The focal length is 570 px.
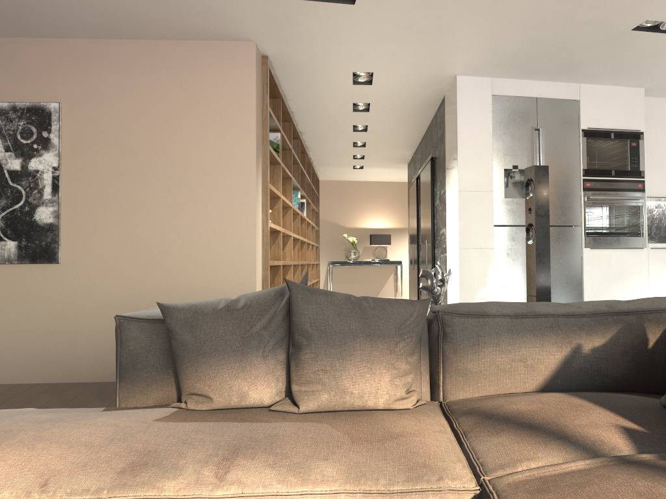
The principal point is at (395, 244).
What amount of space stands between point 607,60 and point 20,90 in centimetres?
453

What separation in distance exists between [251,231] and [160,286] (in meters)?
0.76

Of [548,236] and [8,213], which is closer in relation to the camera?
[548,236]

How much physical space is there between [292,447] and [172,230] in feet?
10.6

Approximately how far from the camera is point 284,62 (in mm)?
4727

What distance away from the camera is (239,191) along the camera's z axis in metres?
4.22

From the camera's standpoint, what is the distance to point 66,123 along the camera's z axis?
13.6ft

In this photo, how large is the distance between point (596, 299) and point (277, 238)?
3.04 meters

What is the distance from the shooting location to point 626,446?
128cm

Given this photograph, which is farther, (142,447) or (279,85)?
(279,85)

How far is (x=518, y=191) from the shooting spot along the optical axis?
5.29 m

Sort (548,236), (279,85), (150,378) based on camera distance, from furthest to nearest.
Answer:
(279,85)
(548,236)
(150,378)

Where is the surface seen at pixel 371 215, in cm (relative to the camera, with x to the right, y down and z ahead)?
(-51, -58, 1167)

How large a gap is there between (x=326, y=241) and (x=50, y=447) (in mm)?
10141

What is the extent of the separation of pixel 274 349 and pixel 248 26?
301 centimetres

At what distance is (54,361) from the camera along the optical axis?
4102 millimetres

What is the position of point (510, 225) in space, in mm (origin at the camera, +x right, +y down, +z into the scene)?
(1030, -169, 5157)

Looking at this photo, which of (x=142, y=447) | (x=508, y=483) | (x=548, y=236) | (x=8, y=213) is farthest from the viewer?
(x=8, y=213)

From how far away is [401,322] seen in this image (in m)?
1.78

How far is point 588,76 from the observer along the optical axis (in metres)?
5.16

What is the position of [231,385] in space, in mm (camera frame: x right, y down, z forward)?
(-472, 408, 1644)

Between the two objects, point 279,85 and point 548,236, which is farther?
point 279,85

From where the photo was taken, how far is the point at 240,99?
424cm
